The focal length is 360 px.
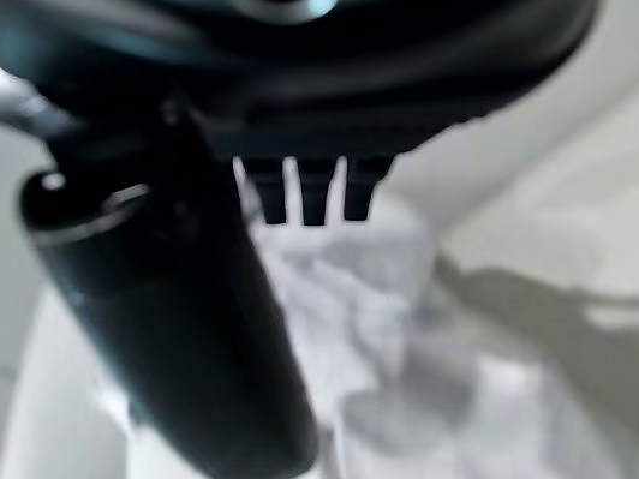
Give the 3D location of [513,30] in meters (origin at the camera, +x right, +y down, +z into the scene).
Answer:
(0.029, -0.032, 0.056)

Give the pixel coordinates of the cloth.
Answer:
[404,423]

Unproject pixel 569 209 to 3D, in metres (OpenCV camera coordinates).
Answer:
(0.205, -0.025, 0.306)

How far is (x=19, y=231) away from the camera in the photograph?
0.495 metres

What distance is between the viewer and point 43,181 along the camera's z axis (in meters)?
0.051

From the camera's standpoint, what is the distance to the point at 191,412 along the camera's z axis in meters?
0.062

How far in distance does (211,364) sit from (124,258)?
2.2cm

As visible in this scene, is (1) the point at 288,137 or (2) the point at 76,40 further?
(1) the point at 288,137

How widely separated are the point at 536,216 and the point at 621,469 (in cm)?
20.4

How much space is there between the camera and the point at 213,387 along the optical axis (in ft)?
0.198

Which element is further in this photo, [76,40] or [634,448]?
[634,448]

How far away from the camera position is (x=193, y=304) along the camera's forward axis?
0.055 m

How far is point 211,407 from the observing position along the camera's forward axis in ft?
0.203

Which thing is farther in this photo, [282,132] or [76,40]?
[282,132]

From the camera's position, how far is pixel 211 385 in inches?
2.38

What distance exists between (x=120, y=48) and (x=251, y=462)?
74 millimetres

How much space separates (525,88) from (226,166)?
6.0 cm

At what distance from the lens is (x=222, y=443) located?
6.6 centimetres
